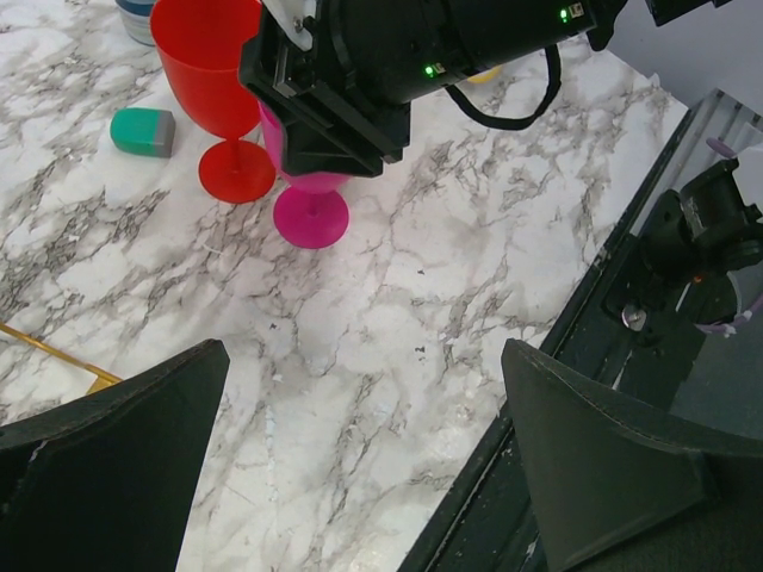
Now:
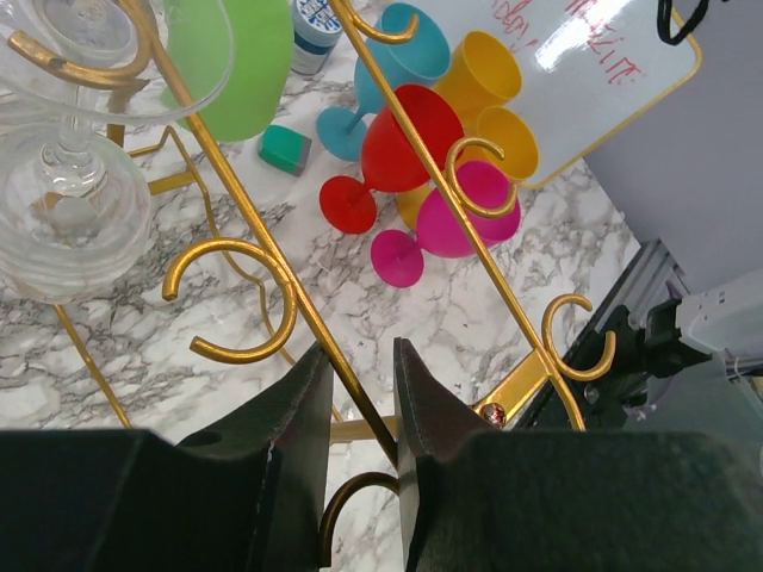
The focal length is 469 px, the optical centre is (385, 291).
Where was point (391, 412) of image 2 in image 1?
[327, 400]
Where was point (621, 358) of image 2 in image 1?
[672, 262]
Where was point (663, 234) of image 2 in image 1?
[721, 80]
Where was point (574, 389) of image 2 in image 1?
[606, 316]
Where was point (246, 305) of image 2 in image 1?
[119, 315]
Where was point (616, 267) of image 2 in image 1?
[652, 144]
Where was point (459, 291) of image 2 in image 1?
[405, 232]
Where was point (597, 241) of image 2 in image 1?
[614, 119]
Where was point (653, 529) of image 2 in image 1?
on the gripper
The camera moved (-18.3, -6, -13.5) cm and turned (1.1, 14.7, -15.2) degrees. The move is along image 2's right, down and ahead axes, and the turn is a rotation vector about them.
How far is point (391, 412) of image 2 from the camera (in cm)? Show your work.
Same point in image 1: (327, 400)
Lens distortion: small
With the camera's turn undone = (327, 400) rotated by (-1.1, -14.7, 15.2) degrees = (168, 381)
Shift in x = 168 - 391 = -223 px
Pixels from centre = 168 - 385 = -217 px
Depth = (focal length · move right - pixels from centre · move ahead) / shift = (469 · (-18.3) - (-217) · (-13.5)) / (-223) = (-8582.7 - 2929.5) / (-223) = -11512.2 / (-223) = 51.6 cm
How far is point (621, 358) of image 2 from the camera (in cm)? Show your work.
Same point in image 1: (672, 262)
Lens distortion: small
With the camera's turn undone = (672, 262) rotated by (-1.1, -14.7, 15.2) degrees = (524, 327)
Shift in x = 524 - 621 = -97 px
Pixels from centre = 524 - 385 = 139 px
Depth = (focal length · move right - pixels from centre · move ahead) / shift = (469 · (-18.3) - 139 · (-13.5)) / (-97) = (-8582.7 - (-1876.5)) / (-97) = -6706.2 / (-97) = 69.1 cm
